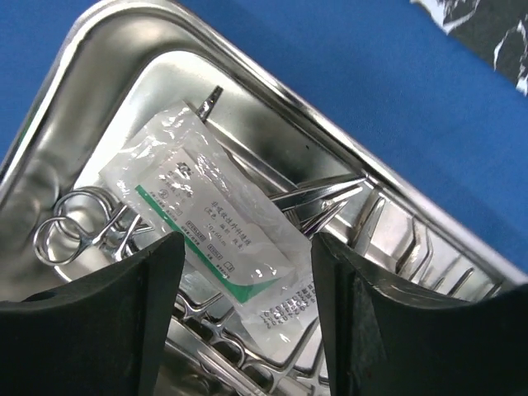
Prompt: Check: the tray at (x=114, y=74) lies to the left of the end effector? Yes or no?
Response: yes

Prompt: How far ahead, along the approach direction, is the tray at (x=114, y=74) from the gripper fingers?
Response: approximately 46 millimetres

